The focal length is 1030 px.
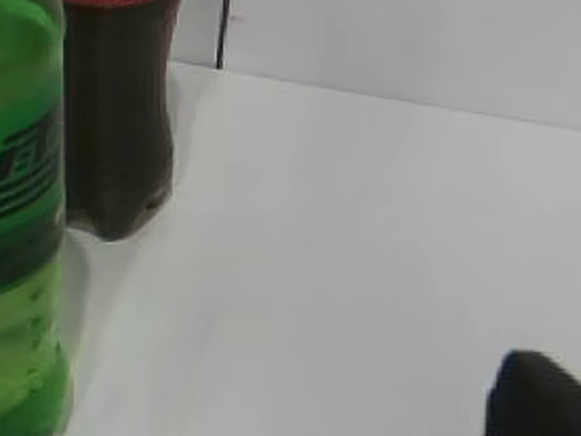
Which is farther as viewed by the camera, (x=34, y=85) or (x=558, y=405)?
(x=34, y=85)

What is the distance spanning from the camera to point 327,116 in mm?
451

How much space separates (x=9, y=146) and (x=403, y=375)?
174 mm

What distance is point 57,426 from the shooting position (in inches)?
11.91

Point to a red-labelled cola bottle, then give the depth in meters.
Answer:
(108, 11), 0.317 meters

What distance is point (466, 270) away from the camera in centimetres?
38.2

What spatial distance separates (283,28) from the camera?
0.453m

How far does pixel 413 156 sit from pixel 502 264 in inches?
2.71

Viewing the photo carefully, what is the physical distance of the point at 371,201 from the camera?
40.8 cm

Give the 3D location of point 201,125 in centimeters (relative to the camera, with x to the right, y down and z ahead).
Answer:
(-3.8, -3.9, 43.5)

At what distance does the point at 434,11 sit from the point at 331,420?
196 millimetres

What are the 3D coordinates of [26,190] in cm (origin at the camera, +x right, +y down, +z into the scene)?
(-5.7, -0.6, 22.1)

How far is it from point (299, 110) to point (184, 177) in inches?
2.81

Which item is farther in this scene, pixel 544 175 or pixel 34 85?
pixel 544 175

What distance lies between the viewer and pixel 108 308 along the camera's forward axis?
34.8cm

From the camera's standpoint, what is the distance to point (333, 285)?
36.9 cm

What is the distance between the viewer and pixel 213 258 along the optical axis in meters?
0.373

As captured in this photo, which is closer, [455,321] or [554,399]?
[554,399]
